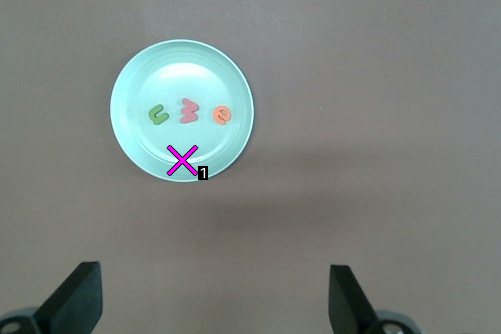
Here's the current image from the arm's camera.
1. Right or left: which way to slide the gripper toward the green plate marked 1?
left
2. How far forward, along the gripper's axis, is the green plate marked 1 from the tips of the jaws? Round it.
0.40 m
